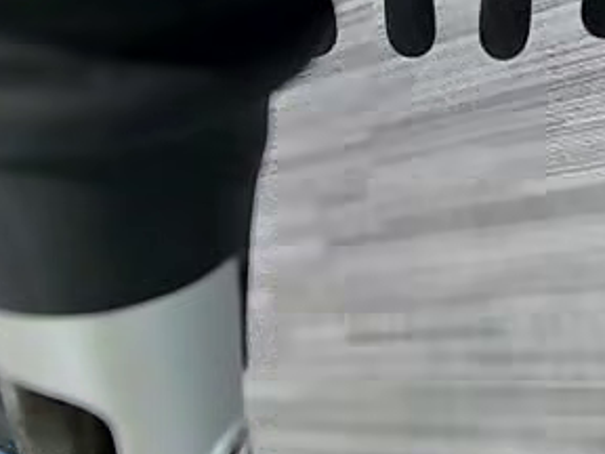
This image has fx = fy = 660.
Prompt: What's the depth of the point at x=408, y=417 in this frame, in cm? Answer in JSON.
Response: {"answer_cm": 70.4}

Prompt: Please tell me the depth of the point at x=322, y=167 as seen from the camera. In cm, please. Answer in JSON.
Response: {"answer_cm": 81.2}

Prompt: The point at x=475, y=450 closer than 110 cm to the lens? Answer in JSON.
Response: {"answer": true}

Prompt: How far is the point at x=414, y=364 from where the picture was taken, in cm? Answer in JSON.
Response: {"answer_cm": 70.5}

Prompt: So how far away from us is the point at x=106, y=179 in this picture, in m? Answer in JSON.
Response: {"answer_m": 0.069}

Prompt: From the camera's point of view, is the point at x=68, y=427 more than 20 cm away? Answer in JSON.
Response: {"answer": false}

